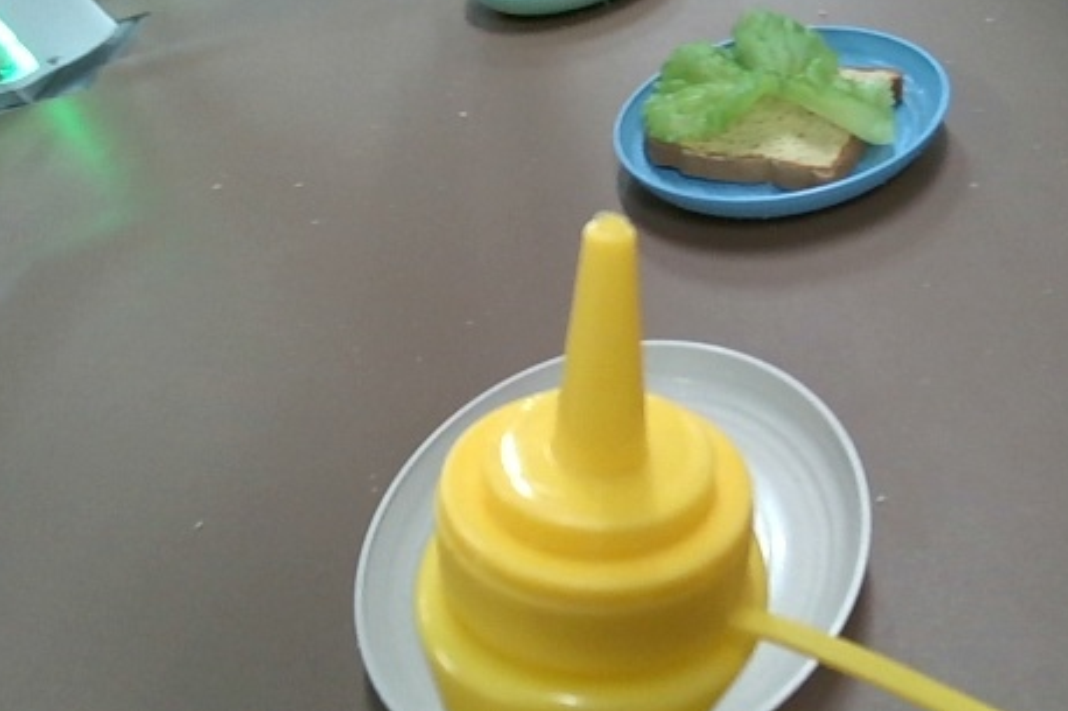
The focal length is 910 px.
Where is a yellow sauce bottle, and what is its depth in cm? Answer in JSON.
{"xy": [591, 565], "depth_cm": 9.6}
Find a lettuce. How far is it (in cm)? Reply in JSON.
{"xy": [710, 82], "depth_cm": 55.5}
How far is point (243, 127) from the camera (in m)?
0.740
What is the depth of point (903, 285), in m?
0.445
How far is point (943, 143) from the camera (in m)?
0.524
